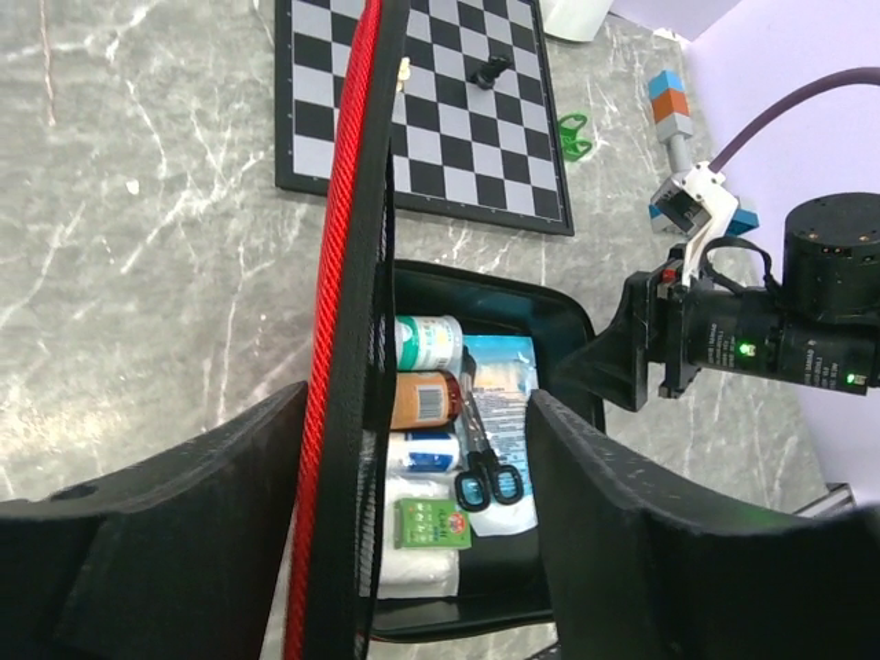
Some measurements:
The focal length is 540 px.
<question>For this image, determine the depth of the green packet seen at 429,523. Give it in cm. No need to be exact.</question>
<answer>Approximately 40 cm</answer>
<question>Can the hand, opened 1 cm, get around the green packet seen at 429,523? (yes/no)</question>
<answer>No</answer>
